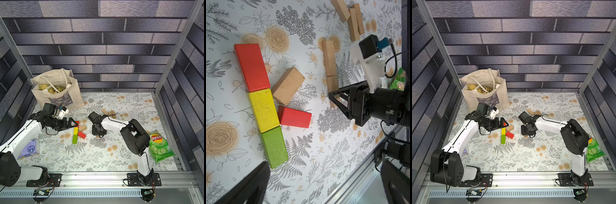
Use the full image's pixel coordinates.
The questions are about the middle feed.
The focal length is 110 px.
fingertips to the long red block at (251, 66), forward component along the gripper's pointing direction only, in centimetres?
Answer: 10.0 cm.
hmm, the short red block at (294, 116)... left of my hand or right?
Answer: Left.
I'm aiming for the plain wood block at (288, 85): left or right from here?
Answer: Left.
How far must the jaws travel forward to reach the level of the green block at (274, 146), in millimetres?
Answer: 72 mm.
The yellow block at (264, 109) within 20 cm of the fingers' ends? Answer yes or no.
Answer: Yes.
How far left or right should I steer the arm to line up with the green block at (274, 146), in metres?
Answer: 0.079 m to the left.
